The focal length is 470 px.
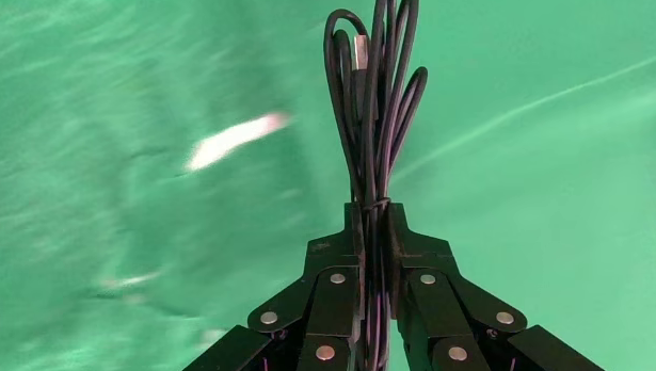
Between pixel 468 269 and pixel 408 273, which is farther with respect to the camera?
pixel 468 269

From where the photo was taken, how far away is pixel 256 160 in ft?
0.68

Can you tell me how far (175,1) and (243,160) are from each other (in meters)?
0.07

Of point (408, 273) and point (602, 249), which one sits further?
point (602, 249)

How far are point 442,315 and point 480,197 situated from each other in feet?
0.46

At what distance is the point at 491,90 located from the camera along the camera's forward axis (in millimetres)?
224

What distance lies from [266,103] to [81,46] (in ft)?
0.25

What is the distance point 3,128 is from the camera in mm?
190

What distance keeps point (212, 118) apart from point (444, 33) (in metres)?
0.11

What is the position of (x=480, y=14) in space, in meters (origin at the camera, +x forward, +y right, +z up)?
(0.224, 0.073, 0.081)

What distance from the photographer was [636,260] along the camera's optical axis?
9.33 inches

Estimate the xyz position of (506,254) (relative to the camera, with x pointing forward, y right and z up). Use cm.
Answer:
(22.7, 8.9, -3.5)

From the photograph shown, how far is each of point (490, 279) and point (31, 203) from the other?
208 millimetres

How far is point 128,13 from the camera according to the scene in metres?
0.20

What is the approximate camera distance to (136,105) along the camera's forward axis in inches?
7.84

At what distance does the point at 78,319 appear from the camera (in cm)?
19.5

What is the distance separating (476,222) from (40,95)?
0.650ft

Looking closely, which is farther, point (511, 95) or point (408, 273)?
point (511, 95)

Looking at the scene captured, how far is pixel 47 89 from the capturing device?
0.634ft

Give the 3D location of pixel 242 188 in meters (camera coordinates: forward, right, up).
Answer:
(0.207, -0.037, -0.001)

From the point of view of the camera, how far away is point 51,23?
193 millimetres
